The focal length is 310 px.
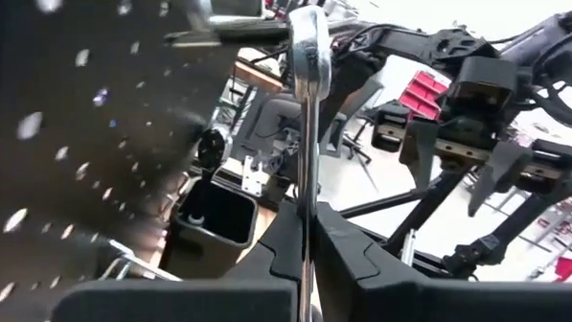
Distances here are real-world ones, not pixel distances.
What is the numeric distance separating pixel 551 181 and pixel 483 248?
666 millimetres

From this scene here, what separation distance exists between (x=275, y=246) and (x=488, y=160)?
11.68 inches

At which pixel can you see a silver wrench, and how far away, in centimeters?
(307, 114), 8.7 centimeters

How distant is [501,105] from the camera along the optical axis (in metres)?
0.30

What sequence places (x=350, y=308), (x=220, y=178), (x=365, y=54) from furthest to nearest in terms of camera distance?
(x=220, y=178), (x=365, y=54), (x=350, y=308)

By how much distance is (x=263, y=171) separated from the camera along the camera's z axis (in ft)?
2.87

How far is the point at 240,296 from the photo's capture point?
3.5cm

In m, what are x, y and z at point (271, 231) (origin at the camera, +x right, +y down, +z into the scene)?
(-0.004, 0.018, 0.081)

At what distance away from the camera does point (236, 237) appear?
0.37m

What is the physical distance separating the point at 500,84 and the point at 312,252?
283mm

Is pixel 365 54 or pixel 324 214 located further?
pixel 365 54

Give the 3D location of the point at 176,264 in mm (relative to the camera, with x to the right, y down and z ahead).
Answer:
(-108, 102, 302)

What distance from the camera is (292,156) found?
0.73m

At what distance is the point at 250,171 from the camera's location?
0.85 meters

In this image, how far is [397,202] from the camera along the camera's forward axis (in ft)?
2.59

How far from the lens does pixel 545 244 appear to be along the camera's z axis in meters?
3.97

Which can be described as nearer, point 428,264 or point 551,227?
point 428,264

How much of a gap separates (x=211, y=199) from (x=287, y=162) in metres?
0.38
